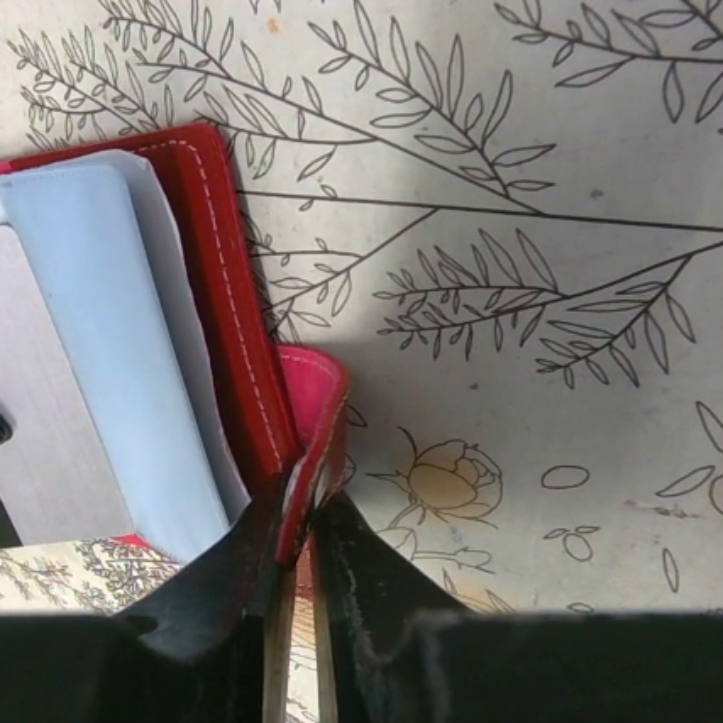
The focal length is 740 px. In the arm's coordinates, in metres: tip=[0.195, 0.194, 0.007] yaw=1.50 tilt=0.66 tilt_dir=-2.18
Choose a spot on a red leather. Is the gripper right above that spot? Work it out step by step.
Red leather: pixel (281, 388)
Spot straight below the gripper: (314, 476)
Gap right in the image ≈ -0.005 m
Gap up in the image ≈ 0.021 m
Image right, in the arm's axes = (cos(yaw), sin(yaw)) = (cos(1.50), sin(1.50)) = (0.071, 0.997)
Image up, in the arm's axes = (-sin(yaw), cos(yaw)) = (-0.997, 0.071)
Move = gap right × image right + gap up × image up = -0.005 × (0.071, 0.997) + 0.021 × (-0.997, 0.071) = (-0.021, -0.003) m
New position = tip + move = (0.195, 0.194) + (-0.021, -0.003) = (0.174, 0.191) m
Distance to move = √((-0.021)² + (-0.003)²) = 0.021 m
Lined up (within 0.02 m)? 0.021 ≥ 0.02, so no
